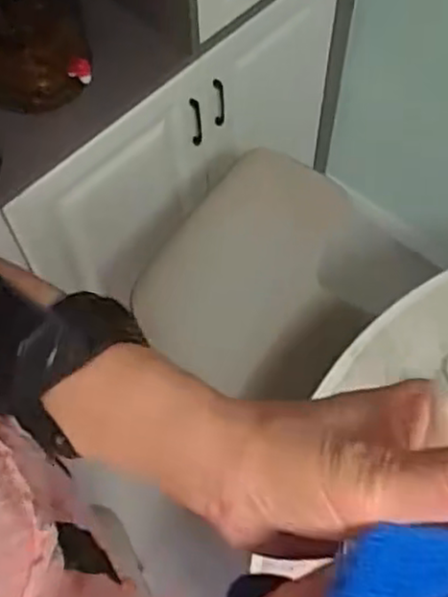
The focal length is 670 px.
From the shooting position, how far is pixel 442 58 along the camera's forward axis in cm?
140.3

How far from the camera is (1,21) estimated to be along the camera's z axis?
852 mm

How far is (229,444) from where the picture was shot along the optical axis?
248 millimetres

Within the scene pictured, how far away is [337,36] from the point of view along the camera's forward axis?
1.228 meters

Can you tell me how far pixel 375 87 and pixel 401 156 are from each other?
214 millimetres

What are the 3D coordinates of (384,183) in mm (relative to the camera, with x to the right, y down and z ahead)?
(417, -308, 1744)

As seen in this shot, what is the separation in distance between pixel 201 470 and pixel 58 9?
30.02 inches

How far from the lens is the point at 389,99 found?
5.091 ft

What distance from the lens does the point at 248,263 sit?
118.6 cm

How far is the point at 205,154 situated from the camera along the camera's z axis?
1255 mm

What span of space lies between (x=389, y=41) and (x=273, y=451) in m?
1.389

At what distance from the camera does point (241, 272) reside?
1190mm

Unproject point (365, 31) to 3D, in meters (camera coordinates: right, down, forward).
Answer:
(0.321, -0.601, 1.431)

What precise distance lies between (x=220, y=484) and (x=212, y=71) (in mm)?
976

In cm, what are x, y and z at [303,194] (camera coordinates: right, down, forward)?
(13.4, -18.1, 112.3)

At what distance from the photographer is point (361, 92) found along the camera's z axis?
1564mm
